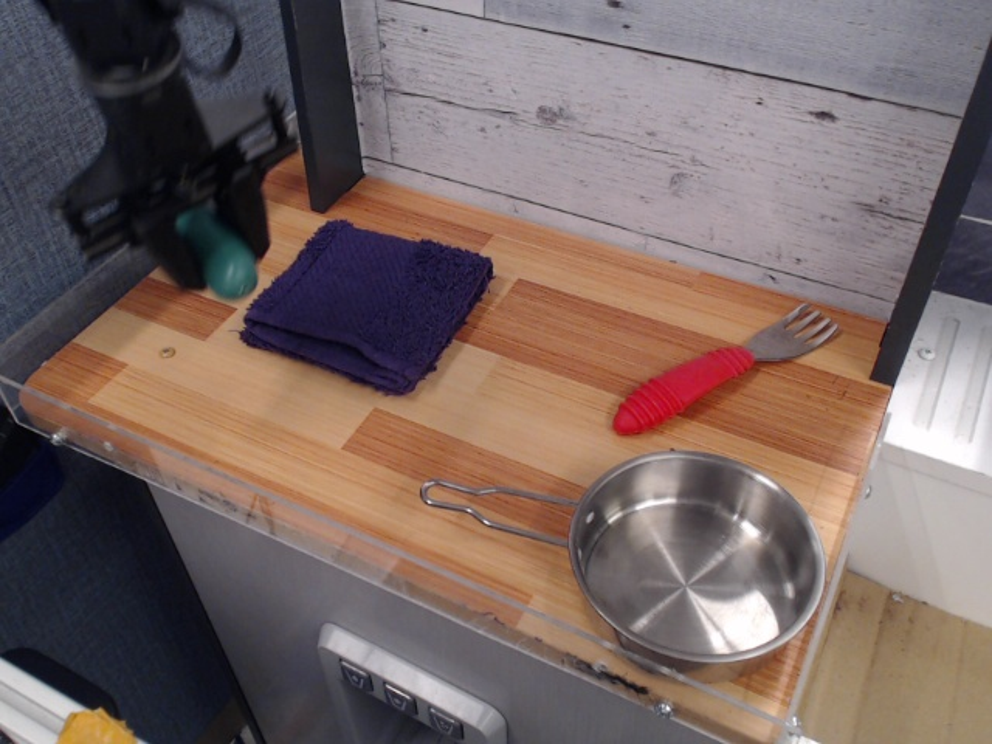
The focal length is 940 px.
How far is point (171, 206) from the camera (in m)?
0.393
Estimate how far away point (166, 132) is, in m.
0.361
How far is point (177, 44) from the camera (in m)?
0.345
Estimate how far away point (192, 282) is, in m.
0.417
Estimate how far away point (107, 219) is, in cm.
38.5
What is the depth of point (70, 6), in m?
0.315
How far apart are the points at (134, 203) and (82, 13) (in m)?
0.083
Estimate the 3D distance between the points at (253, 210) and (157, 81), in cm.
8.2
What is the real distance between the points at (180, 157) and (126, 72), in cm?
4.3
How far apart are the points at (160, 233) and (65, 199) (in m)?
0.037
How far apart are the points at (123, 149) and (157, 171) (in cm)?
2.4
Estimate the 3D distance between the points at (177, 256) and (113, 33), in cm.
10.2
